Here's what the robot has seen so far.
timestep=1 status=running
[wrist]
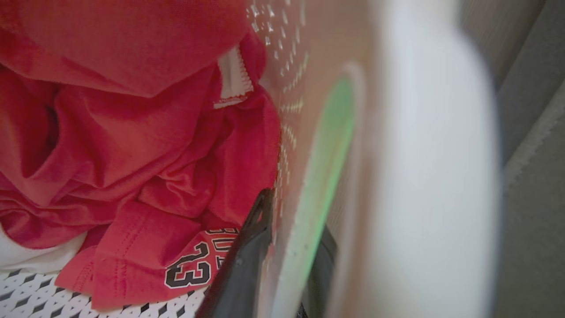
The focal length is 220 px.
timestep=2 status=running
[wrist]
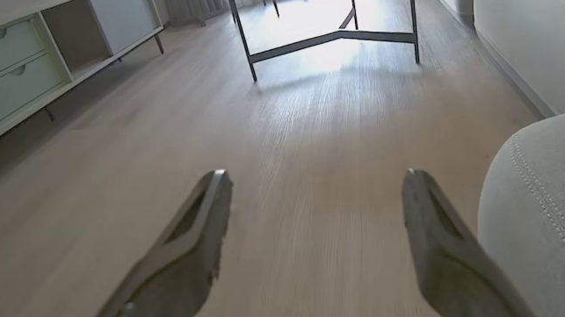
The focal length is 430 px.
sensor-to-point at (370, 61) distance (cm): 172
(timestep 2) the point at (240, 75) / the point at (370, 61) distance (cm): 62
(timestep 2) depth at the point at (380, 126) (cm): 123
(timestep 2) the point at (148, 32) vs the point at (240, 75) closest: point at (240, 75)
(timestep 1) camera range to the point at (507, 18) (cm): 19
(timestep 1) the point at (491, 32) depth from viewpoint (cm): 19
